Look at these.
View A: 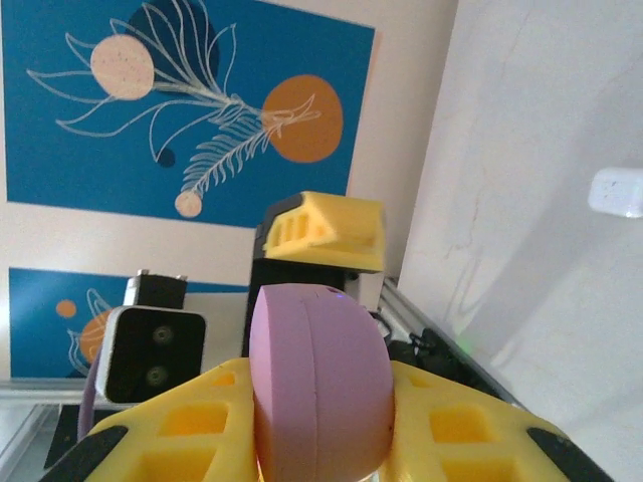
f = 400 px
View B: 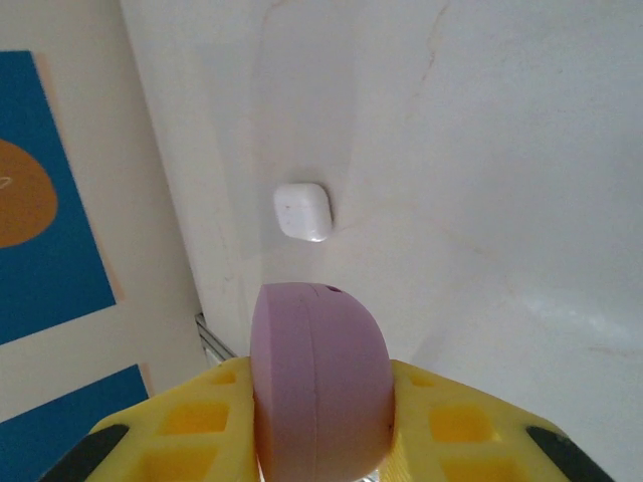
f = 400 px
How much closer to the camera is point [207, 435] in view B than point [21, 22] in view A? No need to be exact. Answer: 565 millimetres
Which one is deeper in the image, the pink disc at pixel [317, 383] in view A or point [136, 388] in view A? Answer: Point [136, 388] in view A
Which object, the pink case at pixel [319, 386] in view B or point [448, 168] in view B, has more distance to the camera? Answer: Point [448, 168] in view B
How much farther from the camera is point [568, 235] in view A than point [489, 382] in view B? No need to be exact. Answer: 214 millimetres
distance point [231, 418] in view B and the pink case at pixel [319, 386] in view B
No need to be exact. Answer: 16 millimetres
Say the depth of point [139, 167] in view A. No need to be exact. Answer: 721 millimetres
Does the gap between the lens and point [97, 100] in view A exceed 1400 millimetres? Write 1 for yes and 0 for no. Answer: 0
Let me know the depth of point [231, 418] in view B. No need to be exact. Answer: 68 millimetres
